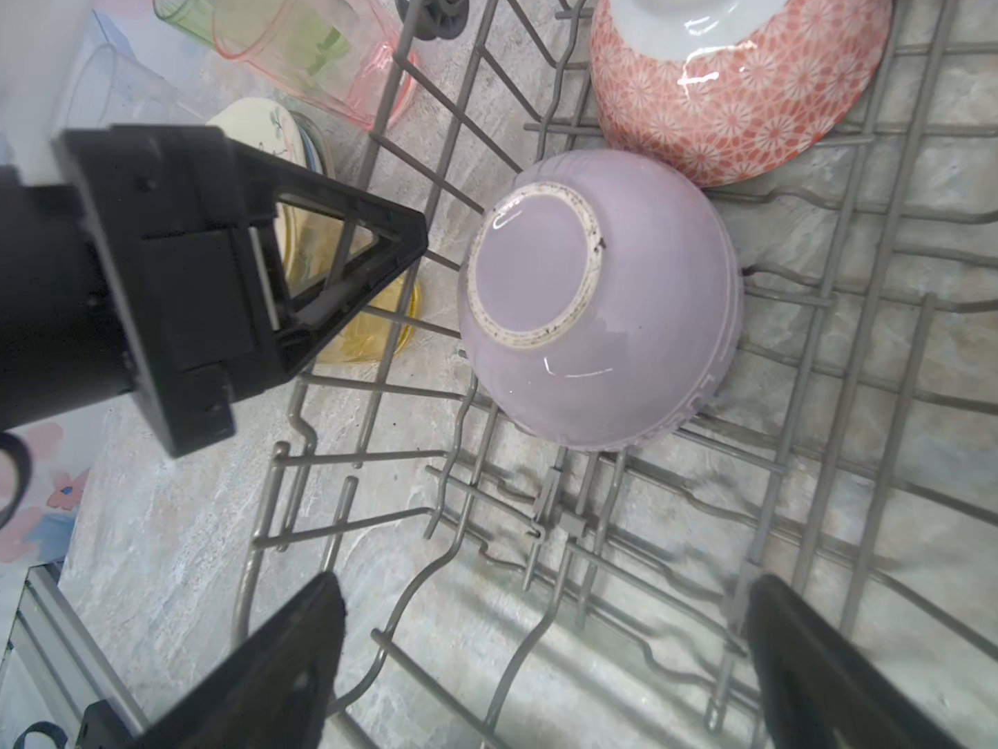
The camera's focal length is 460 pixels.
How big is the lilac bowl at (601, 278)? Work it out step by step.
Actual size ≈ 9.9 cm
Opposite edges: (458, 299), (742, 299)
Apparent size = 742 - 458 = 284 px
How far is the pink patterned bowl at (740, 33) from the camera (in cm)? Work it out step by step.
Actual size ≈ 10.7 cm
Opposite edges: (590, 53), (880, 53)
Apparent size = 880 - 590 = 290 px
Distance = focal length * actual size / apparent size = 460 * 10.7 / 290 = 17.0 cm
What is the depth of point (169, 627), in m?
0.349
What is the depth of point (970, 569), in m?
0.145
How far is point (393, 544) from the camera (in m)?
0.259
